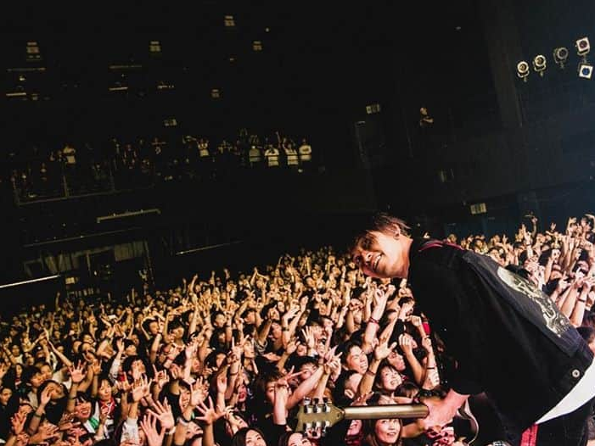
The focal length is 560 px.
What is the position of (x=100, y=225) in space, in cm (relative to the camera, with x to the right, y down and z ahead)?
(-144, 3, 427)

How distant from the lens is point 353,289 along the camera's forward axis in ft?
15.8

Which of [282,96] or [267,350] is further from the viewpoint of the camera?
[282,96]

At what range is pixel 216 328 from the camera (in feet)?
13.5

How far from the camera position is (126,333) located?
3.91m

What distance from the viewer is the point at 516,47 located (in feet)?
29.7

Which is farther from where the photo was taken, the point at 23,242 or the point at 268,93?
the point at 268,93

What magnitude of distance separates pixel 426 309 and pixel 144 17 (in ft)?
16.5

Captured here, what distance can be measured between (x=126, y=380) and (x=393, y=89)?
5332mm

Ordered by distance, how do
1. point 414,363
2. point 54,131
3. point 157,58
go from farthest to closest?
1. point 157,58
2. point 54,131
3. point 414,363

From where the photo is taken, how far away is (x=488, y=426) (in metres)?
2.56

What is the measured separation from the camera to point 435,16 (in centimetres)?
842

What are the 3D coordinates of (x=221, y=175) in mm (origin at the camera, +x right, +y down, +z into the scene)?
(-690, -434, 5281)

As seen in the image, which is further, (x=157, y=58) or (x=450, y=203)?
(x=450, y=203)

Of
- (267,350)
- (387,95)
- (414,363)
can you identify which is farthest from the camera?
(387,95)

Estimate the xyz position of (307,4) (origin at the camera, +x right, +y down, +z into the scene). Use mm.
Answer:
(134, -2553, 6630)

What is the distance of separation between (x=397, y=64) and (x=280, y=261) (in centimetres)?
374

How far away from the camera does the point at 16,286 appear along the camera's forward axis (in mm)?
3944

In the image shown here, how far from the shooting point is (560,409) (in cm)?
135

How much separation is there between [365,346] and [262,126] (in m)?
3.13

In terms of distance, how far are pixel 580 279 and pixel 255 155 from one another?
10.4 feet

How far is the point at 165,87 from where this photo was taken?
5.38m

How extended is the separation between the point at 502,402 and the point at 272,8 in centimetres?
587
